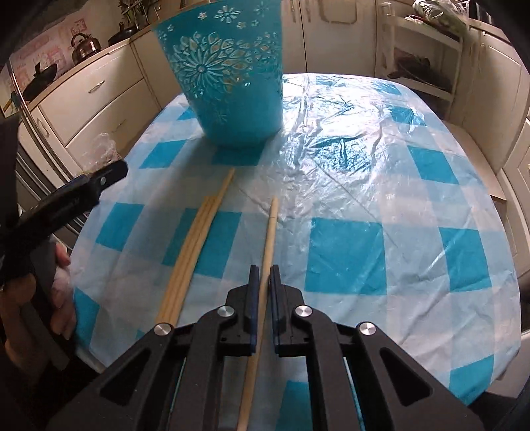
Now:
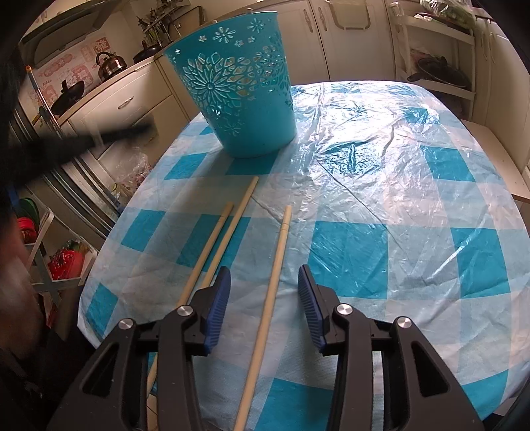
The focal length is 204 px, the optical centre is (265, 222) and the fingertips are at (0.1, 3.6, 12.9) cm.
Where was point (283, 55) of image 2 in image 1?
[281, 43]
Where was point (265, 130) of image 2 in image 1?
[255, 119]
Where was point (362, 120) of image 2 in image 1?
[350, 115]
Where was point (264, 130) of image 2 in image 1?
[253, 119]
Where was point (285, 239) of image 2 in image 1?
[273, 235]
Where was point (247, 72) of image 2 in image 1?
[245, 56]
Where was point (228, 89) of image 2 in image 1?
[222, 73]
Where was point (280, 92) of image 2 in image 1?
[274, 81]
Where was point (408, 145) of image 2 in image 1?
[396, 144]
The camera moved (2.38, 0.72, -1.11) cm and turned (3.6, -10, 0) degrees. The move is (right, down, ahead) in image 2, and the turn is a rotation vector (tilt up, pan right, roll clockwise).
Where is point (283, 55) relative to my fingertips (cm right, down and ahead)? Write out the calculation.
In image 1: (281, 43)
Lens distortion: significant, but it mostly cancels in the depth
Corrected for the turn = (281, 43) rotated by (-3.6, 10, 0) degrees = (316, 60)
Shift in x = 316 - 283 = 33 px
Pixels from centre = 316 - 265 = 51 px
Depth = (focal length × move right - pixels from centre × move ahead) / shift = (204 × 2.38 - 51 × (-1.11)) / 33 = (485.52 - (-56.61)) / 33 = 542.13 / 33 = 16.4 cm
Right of the camera ≈ 2.0 cm
Down from the camera ≈ -18.0 cm
Offset = (right, down, depth) - fingertips = (2.0, -18.0, 16.4) - (0.1, 3.6, 12.9) = (1.9, -21.6, 3.5) cm
Between the fingers? no
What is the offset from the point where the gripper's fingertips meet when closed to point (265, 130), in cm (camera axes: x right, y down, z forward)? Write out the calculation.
In image 1: (255, 119)
Lens distortion: too large to triangulate
Estimated depth ≈ 21.6 cm
Right of the camera ≈ 0.1 cm
Down from the camera ≈ -10.5 cm
Offset = (right, down, depth) - fingertips = (0.1, -10.5, 21.6) - (0.1, 3.6, 12.9) = (0.0, -14.1, 8.7) cm
Between the fingers? no
